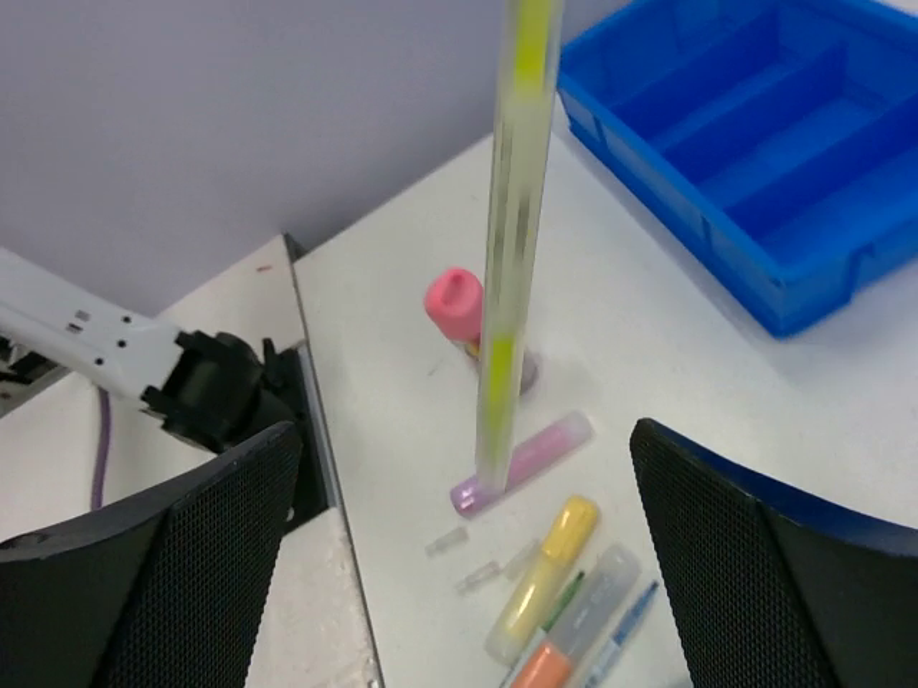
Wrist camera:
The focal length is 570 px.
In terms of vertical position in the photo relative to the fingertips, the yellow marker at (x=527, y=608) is further down.
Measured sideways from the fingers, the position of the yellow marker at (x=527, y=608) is 4 cm to the right.
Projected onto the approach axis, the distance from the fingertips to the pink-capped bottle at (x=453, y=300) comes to 18 cm.
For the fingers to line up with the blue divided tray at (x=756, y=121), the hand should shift 24 cm to the right.
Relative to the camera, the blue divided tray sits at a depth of 46 cm.
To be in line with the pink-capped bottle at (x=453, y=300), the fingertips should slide 1 cm to the left.
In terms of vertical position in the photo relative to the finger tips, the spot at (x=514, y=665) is further down.
